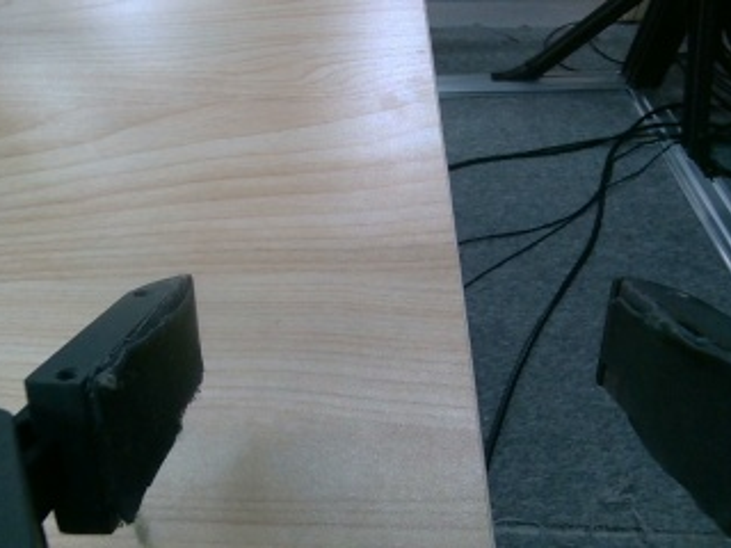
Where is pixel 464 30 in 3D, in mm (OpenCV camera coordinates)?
(310, -761, 1548)

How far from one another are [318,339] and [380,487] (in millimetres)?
40

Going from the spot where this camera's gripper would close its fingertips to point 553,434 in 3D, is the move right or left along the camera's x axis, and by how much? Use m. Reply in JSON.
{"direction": "right", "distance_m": 0.291}

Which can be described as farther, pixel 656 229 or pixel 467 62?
pixel 467 62

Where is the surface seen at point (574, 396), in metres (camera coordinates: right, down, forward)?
(0.347, 0.203, 0.827)

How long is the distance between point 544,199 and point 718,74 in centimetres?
51.2

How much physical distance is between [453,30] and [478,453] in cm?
166.5

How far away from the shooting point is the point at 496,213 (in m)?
1.08

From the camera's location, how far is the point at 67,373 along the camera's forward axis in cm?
6.3

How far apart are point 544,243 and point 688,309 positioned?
3.305ft

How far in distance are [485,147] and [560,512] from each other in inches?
32.28

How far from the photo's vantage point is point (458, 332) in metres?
0.13

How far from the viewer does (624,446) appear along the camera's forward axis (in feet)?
2.54

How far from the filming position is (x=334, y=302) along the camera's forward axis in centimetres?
13.8

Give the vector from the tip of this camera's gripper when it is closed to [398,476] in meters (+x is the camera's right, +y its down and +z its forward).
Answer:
(0.000, 0.038, -0.002)

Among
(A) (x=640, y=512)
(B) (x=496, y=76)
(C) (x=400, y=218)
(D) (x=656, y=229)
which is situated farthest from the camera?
(B) (x=496, y=76)

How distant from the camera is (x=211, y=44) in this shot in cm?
22.3

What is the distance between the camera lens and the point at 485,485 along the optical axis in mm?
109

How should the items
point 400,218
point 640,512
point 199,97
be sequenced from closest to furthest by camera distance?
point 400,218 < point 199,97 < point 640,512

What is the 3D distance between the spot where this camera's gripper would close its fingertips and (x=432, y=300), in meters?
0.03

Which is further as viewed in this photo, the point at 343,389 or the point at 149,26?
the point at 149,26

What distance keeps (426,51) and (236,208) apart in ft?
0.38

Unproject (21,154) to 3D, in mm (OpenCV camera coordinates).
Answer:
(-126, -44, 180)

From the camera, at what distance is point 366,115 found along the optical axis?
0.19 meters

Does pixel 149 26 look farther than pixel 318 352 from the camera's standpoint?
Yes

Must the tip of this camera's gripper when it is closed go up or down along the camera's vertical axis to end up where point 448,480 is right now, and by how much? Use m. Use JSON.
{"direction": "down", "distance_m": 0.039}

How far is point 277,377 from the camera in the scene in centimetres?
12.4
